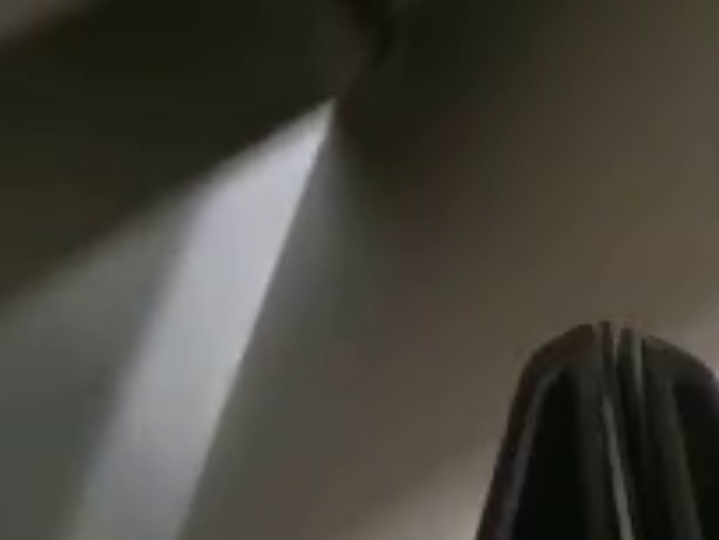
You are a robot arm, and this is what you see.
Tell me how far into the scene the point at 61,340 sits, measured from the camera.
It's about 74.5 centimeters away.
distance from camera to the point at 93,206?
I'd estimate 65.0 centimeters.
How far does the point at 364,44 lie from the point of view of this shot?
About 72.6 centimeters.
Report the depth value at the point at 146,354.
76.2 centimeters or so.
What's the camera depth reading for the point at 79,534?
The camera is 70.2 centimeters from the point at 79,534.
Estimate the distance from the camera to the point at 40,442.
It's about 71.5 centimeters away.
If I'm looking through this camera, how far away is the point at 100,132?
Roughly 67.1 centimeters from the viewpoint.
